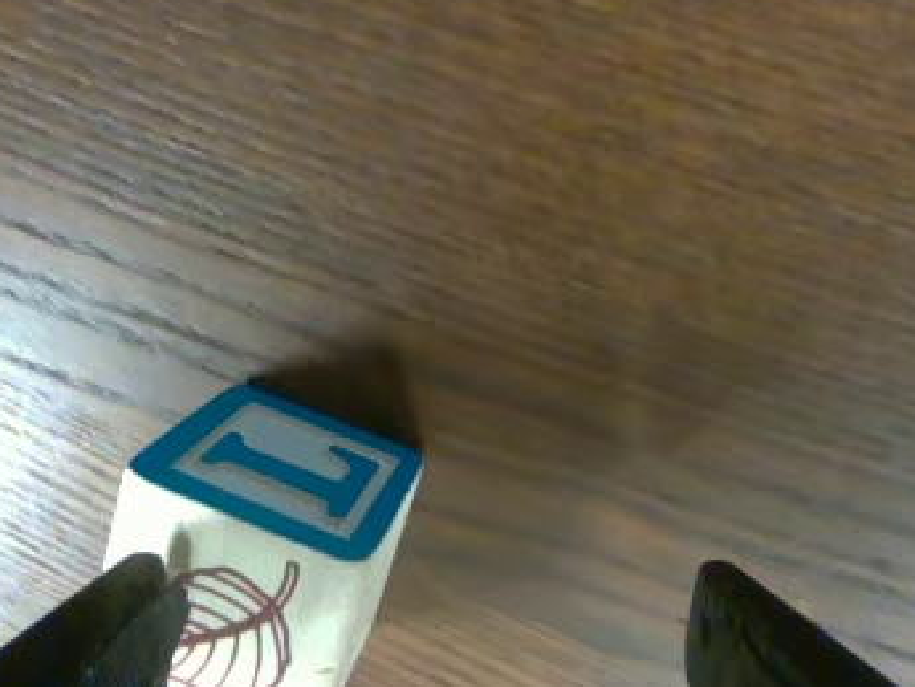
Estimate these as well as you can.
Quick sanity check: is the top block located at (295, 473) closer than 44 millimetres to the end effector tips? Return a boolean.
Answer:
true
